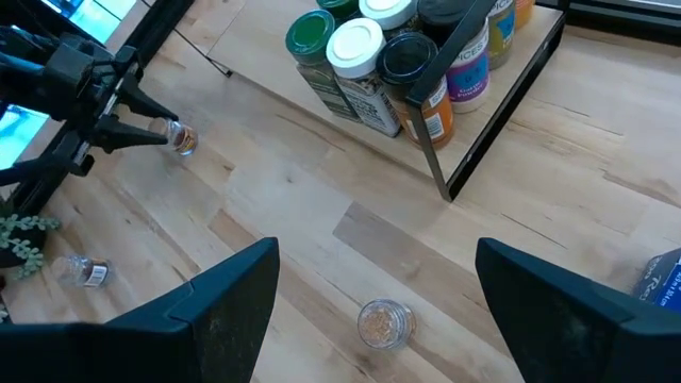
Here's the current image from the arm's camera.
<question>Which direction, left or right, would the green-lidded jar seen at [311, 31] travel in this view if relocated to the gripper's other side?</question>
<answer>Right</answer>
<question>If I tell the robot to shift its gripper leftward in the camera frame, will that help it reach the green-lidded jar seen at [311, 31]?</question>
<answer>Yes</answer>
